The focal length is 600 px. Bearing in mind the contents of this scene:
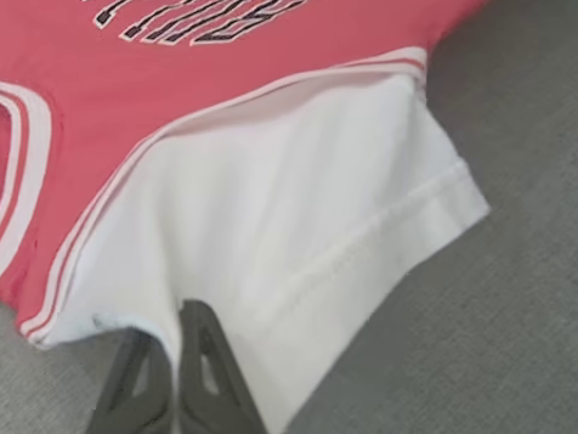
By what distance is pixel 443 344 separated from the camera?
0.729 ft

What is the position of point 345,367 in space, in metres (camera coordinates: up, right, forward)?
(-0.053, 0.019, 0.213)

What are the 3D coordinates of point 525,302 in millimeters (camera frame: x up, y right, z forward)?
(-32, 85, 235)

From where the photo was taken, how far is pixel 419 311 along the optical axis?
228 millimetres

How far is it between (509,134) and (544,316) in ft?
0.278

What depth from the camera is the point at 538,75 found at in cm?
30.0

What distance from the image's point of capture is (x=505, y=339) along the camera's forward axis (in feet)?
0.742

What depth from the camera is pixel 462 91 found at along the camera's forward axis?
291 mm

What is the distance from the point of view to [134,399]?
79 mm

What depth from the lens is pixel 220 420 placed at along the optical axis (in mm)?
76

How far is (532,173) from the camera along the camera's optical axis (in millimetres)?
268

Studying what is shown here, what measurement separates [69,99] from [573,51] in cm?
23.8

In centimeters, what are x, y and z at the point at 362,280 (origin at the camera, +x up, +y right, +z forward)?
(-1.4, 1.6, 13.7)

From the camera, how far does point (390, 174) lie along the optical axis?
159 mm

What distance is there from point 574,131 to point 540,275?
7.5 centimetres
